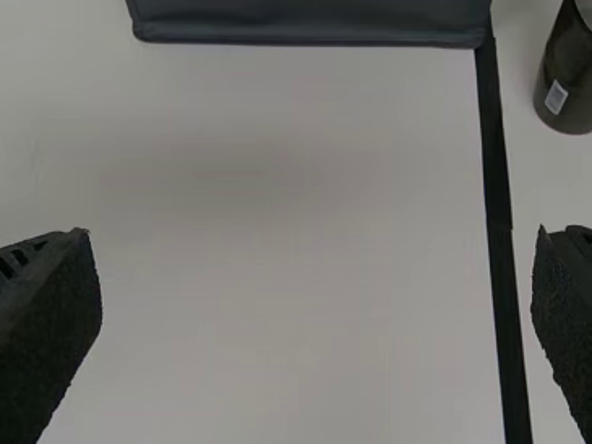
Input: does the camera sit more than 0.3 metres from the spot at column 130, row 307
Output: Yes
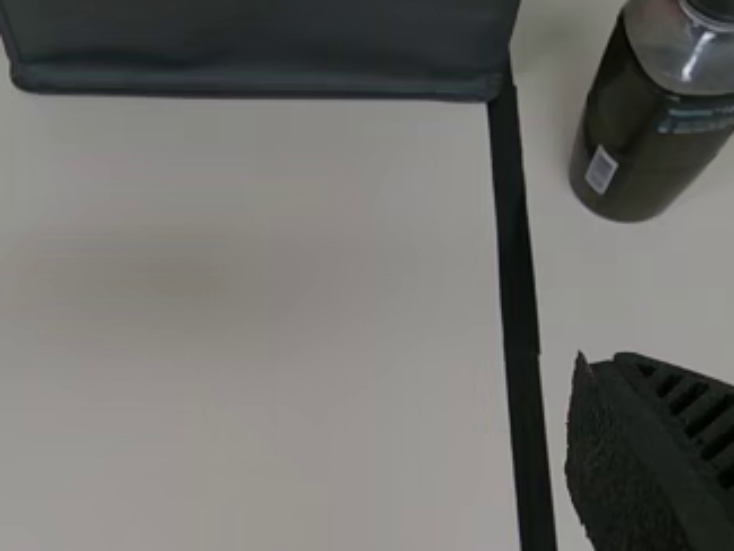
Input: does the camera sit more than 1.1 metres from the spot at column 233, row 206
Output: No
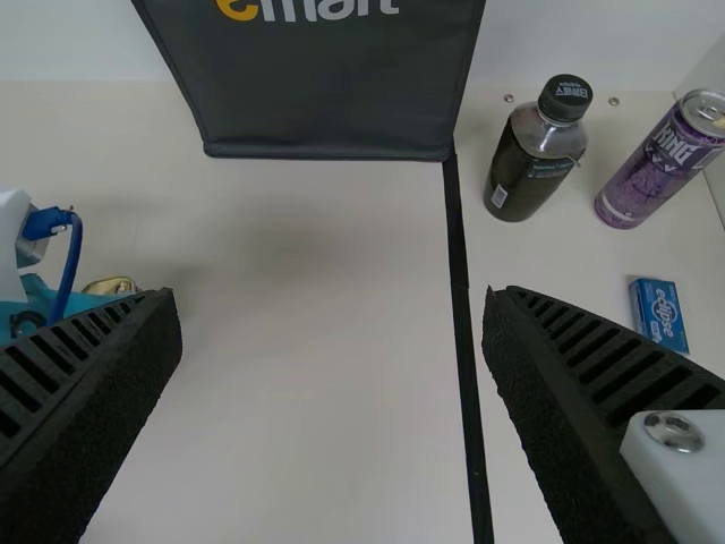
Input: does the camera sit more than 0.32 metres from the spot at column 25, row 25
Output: Yes
